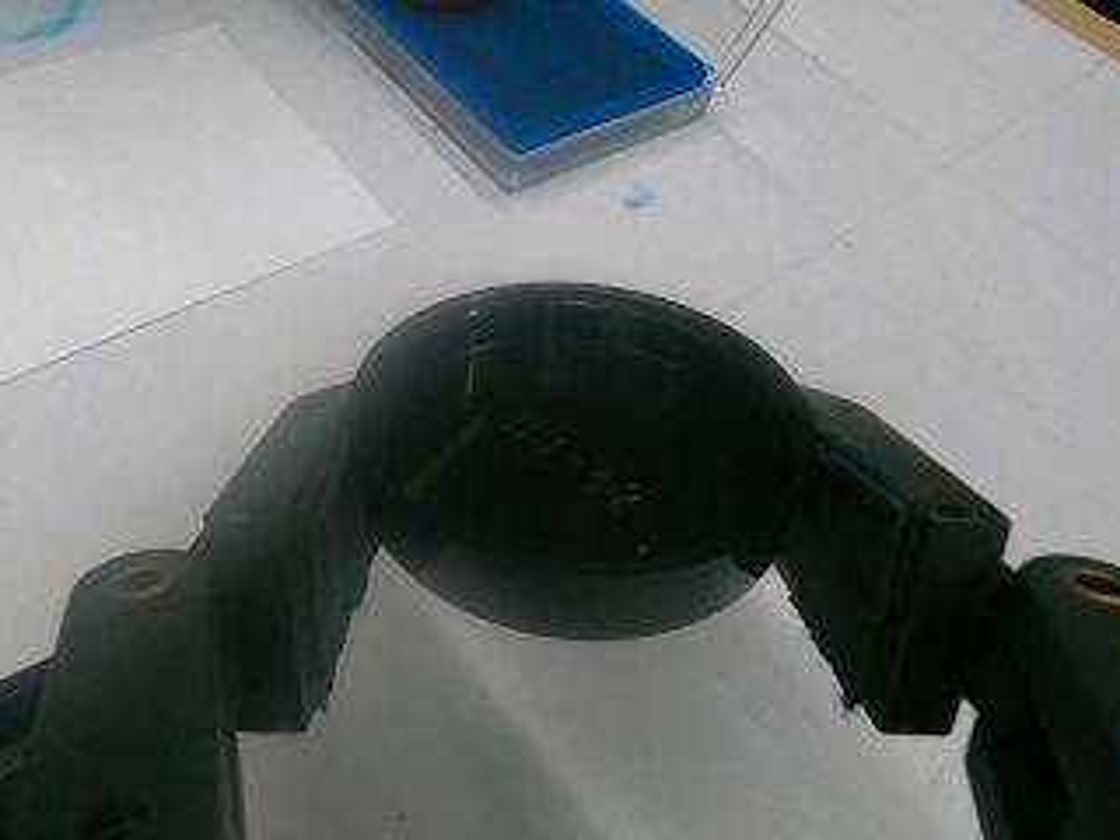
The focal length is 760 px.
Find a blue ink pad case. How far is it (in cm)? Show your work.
Pixel: (551, 78)
Edges: (407, 94), (708, 94)
Apparent span = 708 - 407 = 301 px
Physical span: about 9.8 cm
Depth = focal length * physical span / apparent span = 760 * 9.8 / 301 = 24.7 cm
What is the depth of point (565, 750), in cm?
14.3
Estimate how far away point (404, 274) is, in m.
0.20
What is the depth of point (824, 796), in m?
0.15
